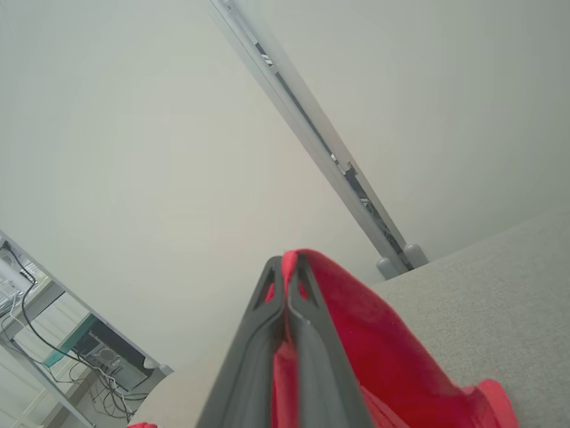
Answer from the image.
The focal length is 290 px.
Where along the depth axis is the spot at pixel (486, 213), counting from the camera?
approx. 61.7 cm
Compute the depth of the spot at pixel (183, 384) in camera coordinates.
approx. 58.5 cm
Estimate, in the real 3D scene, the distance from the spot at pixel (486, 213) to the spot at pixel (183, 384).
approx. 73.8 cm
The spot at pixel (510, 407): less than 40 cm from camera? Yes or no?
yes
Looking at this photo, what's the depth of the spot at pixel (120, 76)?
approx. 64.8 cm
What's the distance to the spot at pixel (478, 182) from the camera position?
approx. 59.7 cm
